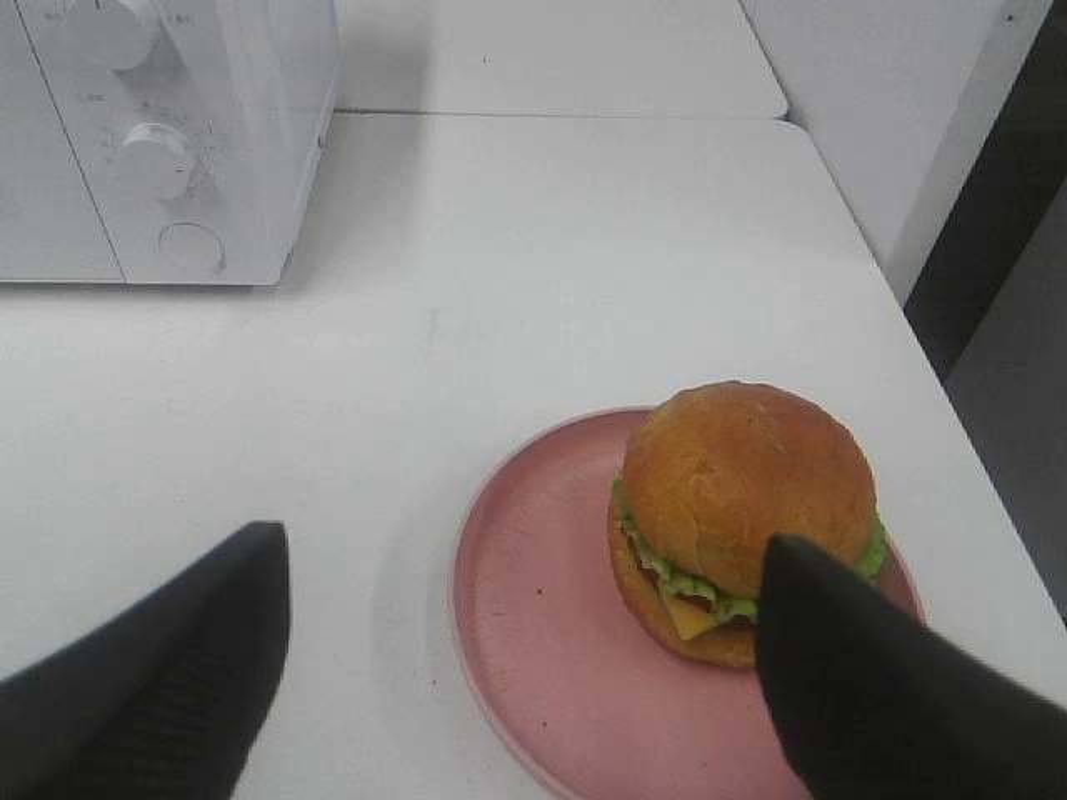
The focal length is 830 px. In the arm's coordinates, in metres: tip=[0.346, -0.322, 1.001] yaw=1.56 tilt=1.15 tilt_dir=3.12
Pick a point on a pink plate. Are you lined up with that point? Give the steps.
Pink plate: at (536, 617)
Going straight down, the gripper lands: below the picture
Offset right in the picture ≈ 0.015 m
Offset up in the picture ≈ 0.123 m
Picture right, in the arm's axes = (cos(yaw), sin(yaw)) = (cos(1.56), sin(1.56)) = (0.011, 1.000)
Picture up, in the arm's axes = (-sin(yaw), cos(yaw)) = (-1.000, 0.011)
Move = offset right * picture right + offset up * picture up = 0.015 * (0.011, 1.000) + 0.123 * (-1.000, 0.011) = (-0.123, 0.016) m
Target = tip + move = (0.346, -0.322) + (-0.123, 0.016) = (0.223, -0.306) m
Length of the move = sqrt((-0.123)^2 + 0.016^2) = 0.124 m
Lined up (within 0.02 m)? 0.124 >= 0.02, so no
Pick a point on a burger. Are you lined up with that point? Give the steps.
Burger: at (744, 519)
Going straight down, the gripper lands: below the picture
Offset right in the picture ≈ 0.088 m
Offset up in the picture ≈ 0.118 m
Picture right, in the arm's axes = (cos(yaw), sin(yaw)) = (cos(1.56), sin(1.56)) = (0.011, 1.000)
Picture up, in the arm's axes = (-sin(yaw), cos(yaw)) = (-1.000, 0.011)
Move = offset right * picture right + offset up * picture up = 0.088 * (0.011, 1.000) + 0.118 * (-1.000, 0.011) = (-0.117, 0.089) m
Target = tip + move = (0.346, -0.322) + (-0.117, 0.089) = (0.229, -0.233) m
Length of the move = sqrt((-0.117)^2 + 0.089^2) = 0.147 m
Lined up (within 0.02 m)? 0.147 >= 0.02, so no
